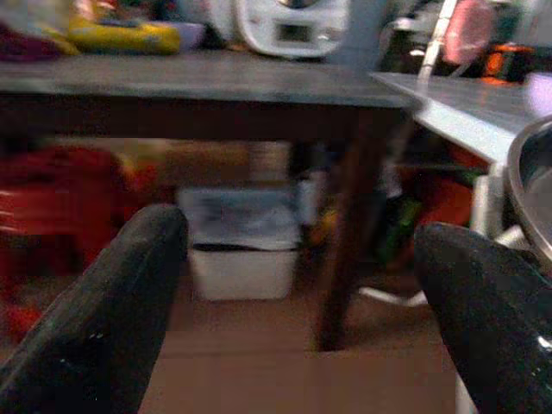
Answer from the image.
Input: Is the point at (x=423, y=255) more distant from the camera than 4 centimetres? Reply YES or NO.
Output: YES
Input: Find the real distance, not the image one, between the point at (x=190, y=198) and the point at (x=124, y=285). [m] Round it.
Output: approx. 1.08 metres
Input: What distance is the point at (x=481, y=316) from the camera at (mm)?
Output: approx. 71 millimetres
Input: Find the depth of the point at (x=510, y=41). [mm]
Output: approx. 890 millimetres
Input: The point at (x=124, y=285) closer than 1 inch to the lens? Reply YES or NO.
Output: NO
